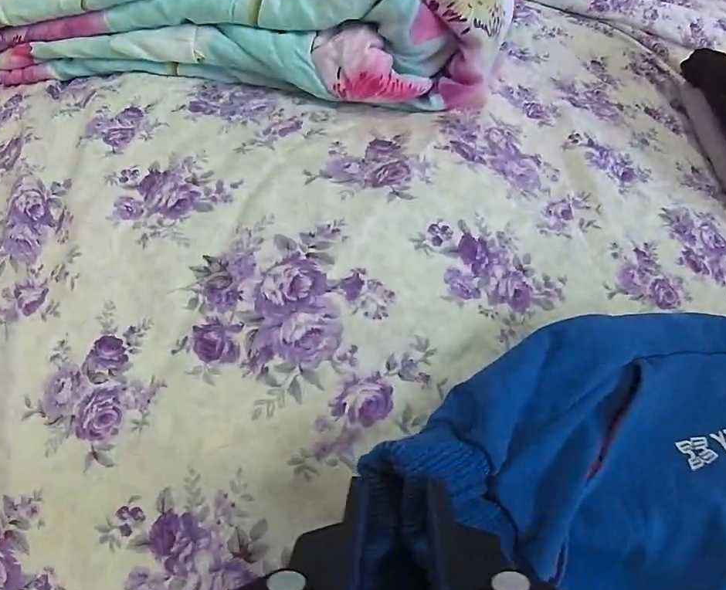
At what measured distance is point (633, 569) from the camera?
0.407ft

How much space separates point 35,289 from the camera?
0.574 ft

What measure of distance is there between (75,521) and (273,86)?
10.16 inches

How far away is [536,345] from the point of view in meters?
0.16

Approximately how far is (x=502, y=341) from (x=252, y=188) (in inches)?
5.17

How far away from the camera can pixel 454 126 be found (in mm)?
258

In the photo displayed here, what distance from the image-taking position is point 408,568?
0.10m

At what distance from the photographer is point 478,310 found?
0.18 meters

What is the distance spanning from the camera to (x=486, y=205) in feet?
0.73

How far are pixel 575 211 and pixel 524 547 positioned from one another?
0.18 metres

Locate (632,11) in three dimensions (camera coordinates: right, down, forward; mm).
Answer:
(291, -340, 406)

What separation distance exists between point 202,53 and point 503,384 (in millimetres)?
268

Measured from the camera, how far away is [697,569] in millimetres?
119

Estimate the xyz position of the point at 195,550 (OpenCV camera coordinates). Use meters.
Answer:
(-0.053, 0.075, 0.123)

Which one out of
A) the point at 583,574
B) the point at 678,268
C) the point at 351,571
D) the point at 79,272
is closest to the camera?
the point at 351,571

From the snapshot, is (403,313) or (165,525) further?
(403,313)

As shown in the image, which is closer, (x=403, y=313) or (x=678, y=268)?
(x=403, y=313)

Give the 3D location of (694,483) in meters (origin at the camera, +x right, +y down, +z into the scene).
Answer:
(0.133, 0.070, 0.145)

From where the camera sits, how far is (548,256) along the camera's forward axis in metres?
0.21

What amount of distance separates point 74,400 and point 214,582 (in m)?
0.09

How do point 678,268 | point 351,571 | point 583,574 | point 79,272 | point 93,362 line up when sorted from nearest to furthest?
point 351,571, point 583,574, point 93,362, point 79,272, point 678,268

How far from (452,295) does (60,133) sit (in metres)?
0.26

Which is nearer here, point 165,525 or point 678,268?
point 165,525
